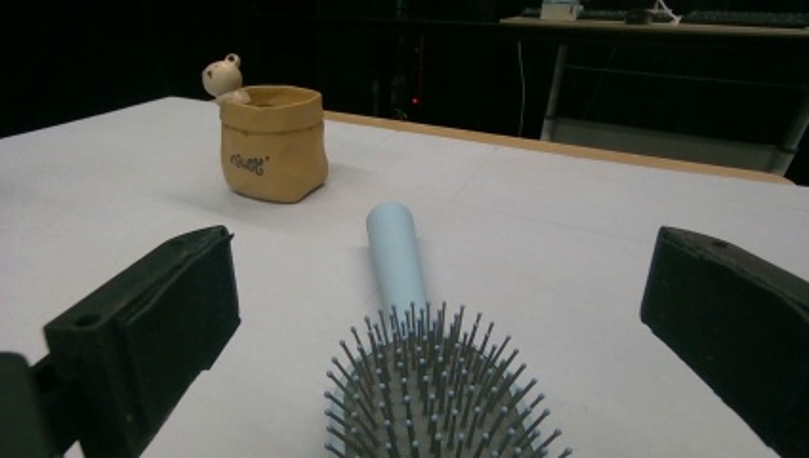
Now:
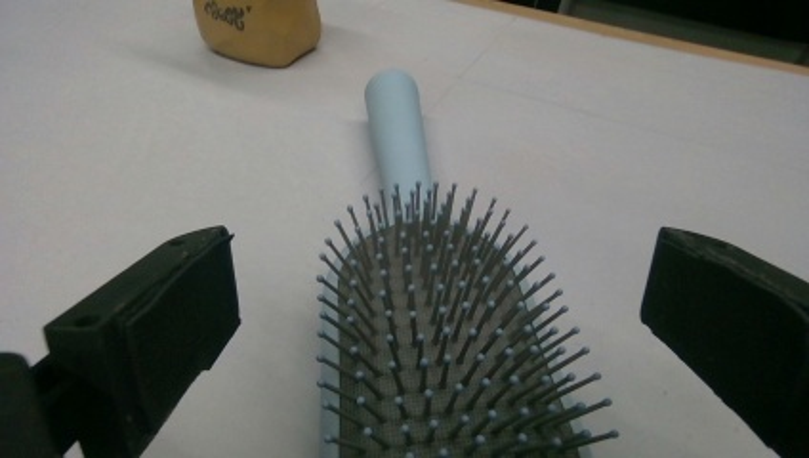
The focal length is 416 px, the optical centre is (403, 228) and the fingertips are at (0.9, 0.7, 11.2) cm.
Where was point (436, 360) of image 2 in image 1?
out of view
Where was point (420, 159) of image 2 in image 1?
[416, 280]
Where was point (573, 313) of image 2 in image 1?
[556, 415]
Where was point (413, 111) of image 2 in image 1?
[408, 237]
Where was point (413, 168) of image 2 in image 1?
[410, 289]
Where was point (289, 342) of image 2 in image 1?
out of view
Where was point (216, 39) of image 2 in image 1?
[238, 182]
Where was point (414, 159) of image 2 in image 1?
[411, 280]
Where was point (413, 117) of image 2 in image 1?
[408, 243]
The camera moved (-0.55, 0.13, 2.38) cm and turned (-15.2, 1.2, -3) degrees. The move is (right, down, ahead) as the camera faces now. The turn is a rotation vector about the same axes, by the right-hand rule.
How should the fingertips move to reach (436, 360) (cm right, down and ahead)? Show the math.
Same point in image 1: out of view, so can't triangulate
Depth ≈ 9.4 cm
Right of the camera = (x - centre x) · depth / focal length = (436 - 403) · 9.4 / 416 = 0.7 cm
Down from the camera = (y - centre y) · depth / focal length = (360 - 228) · 9.4 / 416 = 3.0 cm
Offset = (right, down, depth) - fingertips = (0.7, 3.0, 9.4) - (0.9, 0.7, 11.2) = (-0.2, 2.3, -1.8) cm
Between the fingers? maybe
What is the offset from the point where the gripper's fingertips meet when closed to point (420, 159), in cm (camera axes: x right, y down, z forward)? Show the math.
Same point in image 1: (416, 280)
Lens distortion: small
Corrected for the turn = (416, 280) rotated by (15.2, -1.2, 3) degrees = (407, 169)
Shift in x = 407 - 420 = -13 px
Pixels from centre = 407 - 403 = 4 px
Depth = (focal length · move right - pixels from centre · move ahead) / shift = (416 · (-0.55) - 4 · 2.38) / (-13) = (-228.8 - 9.52) / (-13) = -238.32 / (-13) = 18.3 cm
Right of the camera = (x - centre x) · depth / focal length = (420 - 403) · 18.3 / 416 = 0.7 cm
Down from the camera = (y - centre y) · depth / focal length = (159 - 228) · 18.3 / 416 = -3.0 cm
Offset = (right, down, depth) - fingertips = (0.7, -3.0, 18.3) - (0.9, 0.7, 11.2) = (-0.2, -3.7, 7.1) cm
Between the fingers? no
